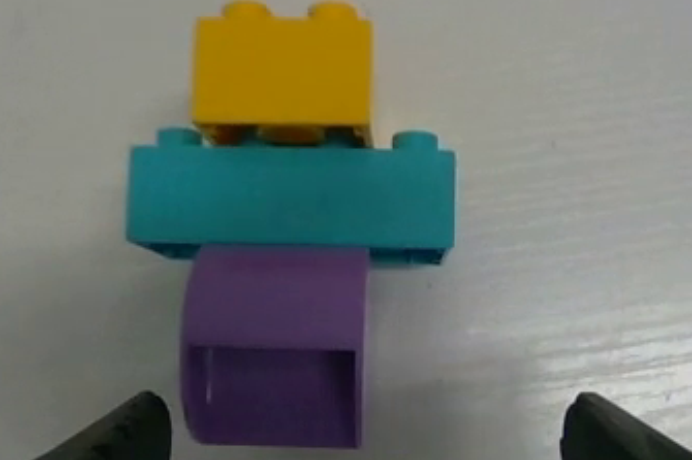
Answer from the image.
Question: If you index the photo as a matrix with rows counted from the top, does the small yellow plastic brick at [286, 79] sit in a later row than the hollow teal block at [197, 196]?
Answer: No

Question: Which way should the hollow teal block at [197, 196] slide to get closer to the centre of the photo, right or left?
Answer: Right

